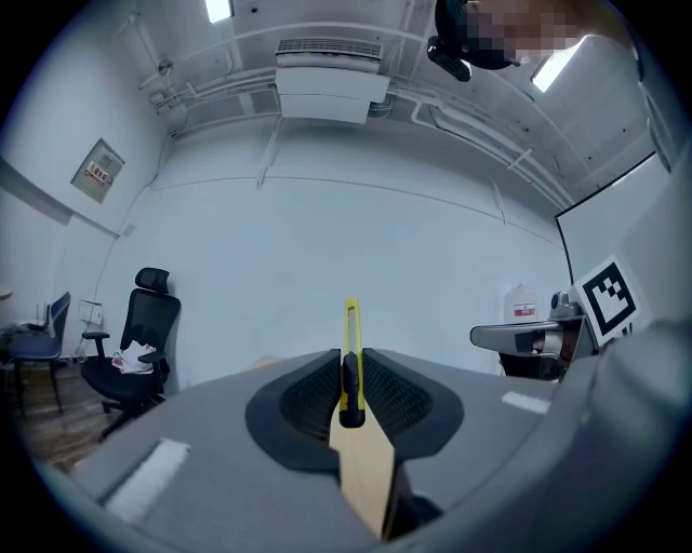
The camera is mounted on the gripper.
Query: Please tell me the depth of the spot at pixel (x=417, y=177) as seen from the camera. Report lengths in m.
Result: 1.35 m
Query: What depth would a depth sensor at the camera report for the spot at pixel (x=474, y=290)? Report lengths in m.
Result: 1.15 m
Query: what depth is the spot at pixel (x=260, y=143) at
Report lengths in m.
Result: 1.25 m
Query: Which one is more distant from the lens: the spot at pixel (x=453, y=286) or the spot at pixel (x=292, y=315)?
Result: The spot at pixel (x=453, y=286)
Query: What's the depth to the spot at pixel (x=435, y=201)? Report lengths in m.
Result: 1.30 m
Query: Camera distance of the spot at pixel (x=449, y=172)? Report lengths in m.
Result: 1.45 m
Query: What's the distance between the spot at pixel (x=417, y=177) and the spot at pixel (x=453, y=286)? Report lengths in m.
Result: 1.05 m
